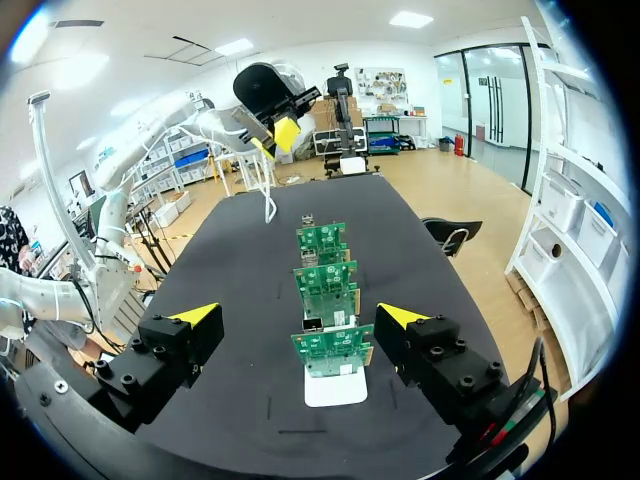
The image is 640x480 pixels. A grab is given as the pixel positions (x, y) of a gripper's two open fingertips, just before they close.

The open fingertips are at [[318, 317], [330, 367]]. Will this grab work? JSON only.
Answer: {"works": true}

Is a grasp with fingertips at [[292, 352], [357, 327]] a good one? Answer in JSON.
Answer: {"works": false, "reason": "slips"}

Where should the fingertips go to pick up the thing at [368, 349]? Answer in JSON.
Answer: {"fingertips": [[288, 353], [378, 328]]}

